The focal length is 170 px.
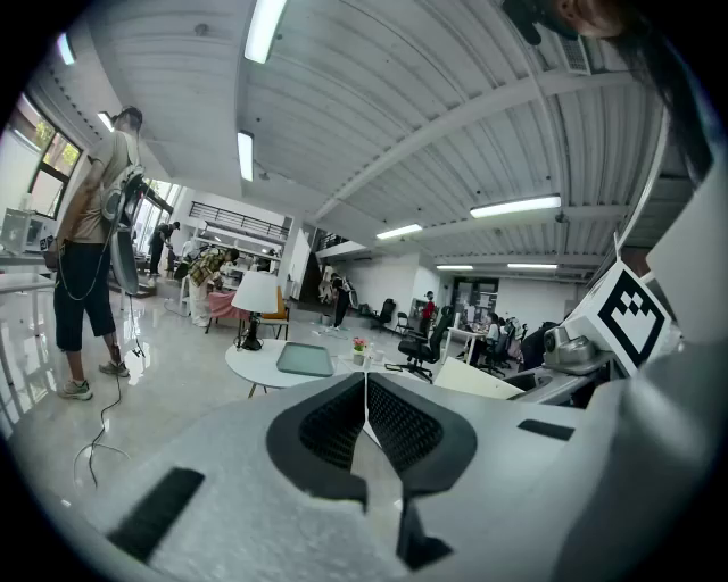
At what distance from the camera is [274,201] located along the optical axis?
3.611 m

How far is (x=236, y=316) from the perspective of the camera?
2.124 m

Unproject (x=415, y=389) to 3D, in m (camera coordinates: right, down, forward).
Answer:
(0.026, 0.052, 0.080)

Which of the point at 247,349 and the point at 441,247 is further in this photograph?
the point at 441,247

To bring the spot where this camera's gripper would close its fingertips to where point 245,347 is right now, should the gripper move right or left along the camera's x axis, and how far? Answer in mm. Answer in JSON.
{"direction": "left", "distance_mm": 549}

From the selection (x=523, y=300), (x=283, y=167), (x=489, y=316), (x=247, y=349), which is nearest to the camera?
(x=247, y=349)

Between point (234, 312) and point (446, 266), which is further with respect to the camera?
point (446, 266)

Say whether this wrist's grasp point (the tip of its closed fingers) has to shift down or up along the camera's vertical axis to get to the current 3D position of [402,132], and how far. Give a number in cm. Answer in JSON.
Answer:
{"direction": "up", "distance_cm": 179.4}

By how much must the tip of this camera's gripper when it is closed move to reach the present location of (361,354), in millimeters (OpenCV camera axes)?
(-47, 510, 1340)

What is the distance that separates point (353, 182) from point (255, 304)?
2.588 m

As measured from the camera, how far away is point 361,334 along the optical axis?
423.3 cm

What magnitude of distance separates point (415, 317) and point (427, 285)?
1.072 metres

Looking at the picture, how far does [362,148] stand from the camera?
1.837m

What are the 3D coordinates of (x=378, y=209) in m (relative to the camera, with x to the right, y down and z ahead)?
(0.262, -1.667, 3.376)

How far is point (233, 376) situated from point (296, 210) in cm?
384.0

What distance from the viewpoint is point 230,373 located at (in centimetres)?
131.3

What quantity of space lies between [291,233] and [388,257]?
10.186ft

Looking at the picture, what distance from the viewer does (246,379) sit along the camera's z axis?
1.514 ft

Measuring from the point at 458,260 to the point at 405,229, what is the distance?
2627 millimetres

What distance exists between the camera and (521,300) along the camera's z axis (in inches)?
168.91

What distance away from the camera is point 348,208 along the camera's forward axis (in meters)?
3.520

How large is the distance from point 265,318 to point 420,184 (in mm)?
2928

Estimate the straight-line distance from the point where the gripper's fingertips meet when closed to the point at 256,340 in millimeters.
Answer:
827

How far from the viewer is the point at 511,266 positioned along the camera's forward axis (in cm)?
344.9

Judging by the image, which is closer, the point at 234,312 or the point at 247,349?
the point at 247,349

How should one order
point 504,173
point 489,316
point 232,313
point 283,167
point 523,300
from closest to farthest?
1. point 504,173
2. point 232,313
3. point 283,167
4. point 489,316
5. point 523,300

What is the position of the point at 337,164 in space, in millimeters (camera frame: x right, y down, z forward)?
(-423, -1881, 2221)
